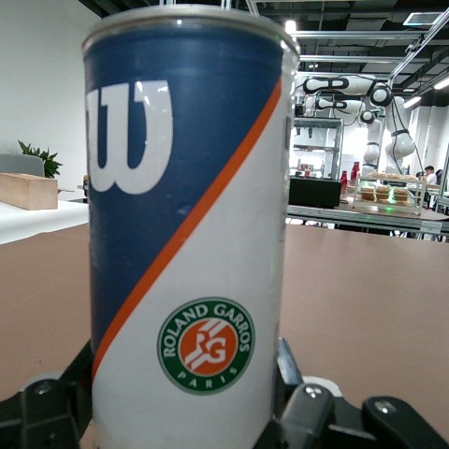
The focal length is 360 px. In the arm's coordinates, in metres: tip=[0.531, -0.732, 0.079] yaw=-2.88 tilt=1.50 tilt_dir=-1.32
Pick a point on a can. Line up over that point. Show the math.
Can: pixel (185, 225)
Spot straight below the gripper: below the picture
Gap right in the picture ≈ -0.001 m
Gap up in the picture ≈ -0.056 m (as if seen from straight overhead; perspective puts the point's pixel above the landing spot)
Picture right, in the arm's axes = (cos(yaw), sin(yaw)) = (cos(-2.88), sin(-2.88)) = (-0.966, -0.259)
Picture up, in the arm's axes = (-sin(yaw), cos(yaw)) = (0.259, -0.966)
Move = gap right × picture right + gap up × picture up = -0.001 × (-0.966, -0.259) + (-0.056) × (0.259, -0.966) = (-0.014, 0.054) m
New position = tip + move = (0.531, -0.732) + (-0.014, 0.054) = (0.517, -0.678) m
Distance to move = √((-0.014)² + 0.054²) = 0.056 m
Lined up before the move (within 0.02 m)? 0.056 ≥ 0.02, so no
